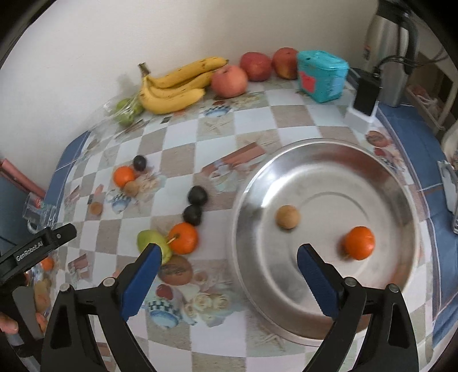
**Question:** To grasp the brown round fruit, what opening width is needed (centimetres)?
**Answer:** Side to side, the width of the brown round fruit is about 2.8 cm.

**Question:** the depth at the brown round fruit (centimetres)?
**Answer:** The distance between the lens and the brown round fruit is 17.7 cm.

